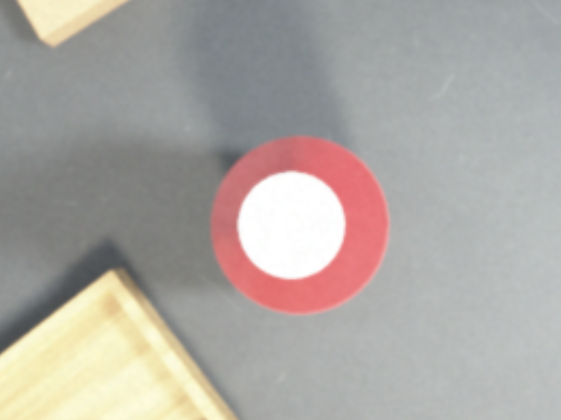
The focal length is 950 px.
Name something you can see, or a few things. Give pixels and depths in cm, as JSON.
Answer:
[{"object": "tray", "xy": [33, 406], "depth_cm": 46.6}, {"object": "bottle", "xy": [299, 224], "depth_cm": 27.7}]

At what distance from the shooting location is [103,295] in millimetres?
453

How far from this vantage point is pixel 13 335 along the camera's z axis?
1.544 feet

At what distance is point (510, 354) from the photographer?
1.497 ft

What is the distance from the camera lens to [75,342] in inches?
18.33

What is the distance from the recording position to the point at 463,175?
45.9cm

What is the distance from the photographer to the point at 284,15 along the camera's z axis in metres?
0.465

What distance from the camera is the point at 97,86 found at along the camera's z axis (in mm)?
470
